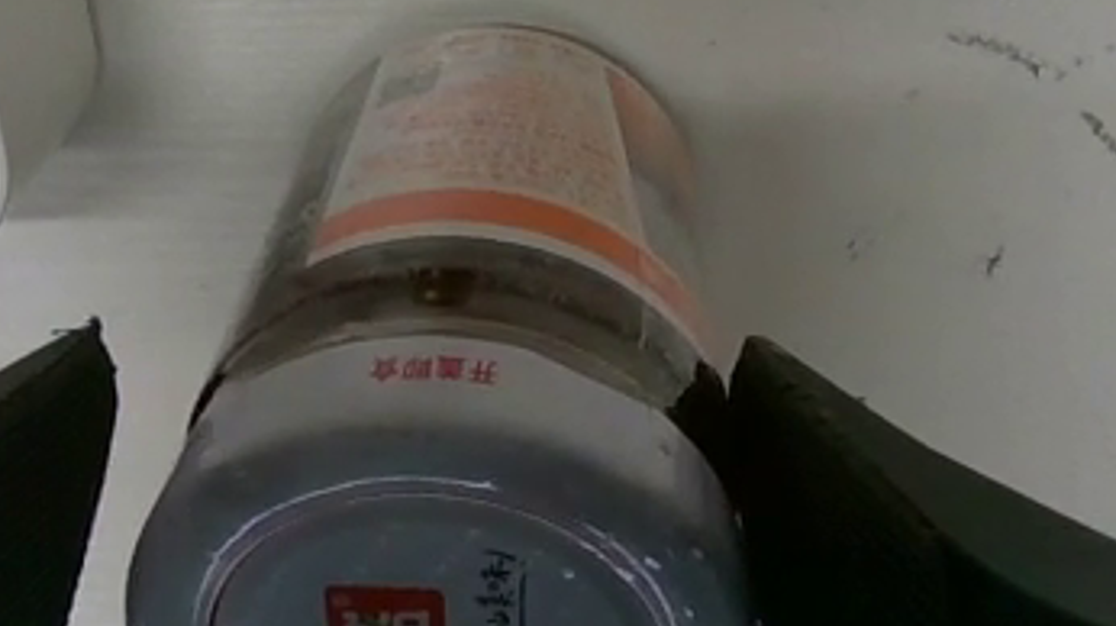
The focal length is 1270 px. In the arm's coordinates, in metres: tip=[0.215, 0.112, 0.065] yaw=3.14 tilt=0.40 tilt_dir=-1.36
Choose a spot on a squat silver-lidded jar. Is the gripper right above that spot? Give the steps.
Squat silver-lidded jar: pixel (440, 611)
Spot straight below the gripper: (418, 366)
Offset right in the image ≈ 0.007 m
Offset up in the image ≈ 0.000 m
Image right, in the arm's axes = (cos(yaw), sin(yaw)) = (cos(3.14), sin(3.14)) = (-1.000, 0.002)
Image up, in the arm's axes = (-sin(yaw), cos(yaw)) = (-0.002, -1.000)
Move = offset right * image right + offset up * image up = 0.007 * (-1.000, 0.002) + 0.000 * (-0.002, -1.000) = (-0.007, 0.000) m
Goal = tip + move = (0.215, 0.112) + (-0.007, 0.000) = (0.208, 0.112) m
Length of the move = sqrt((-0.007)^2 + 0.000^2) = 0.007 m
Lined up (within 0.02 m)? 0.007 < 0.02, so yes
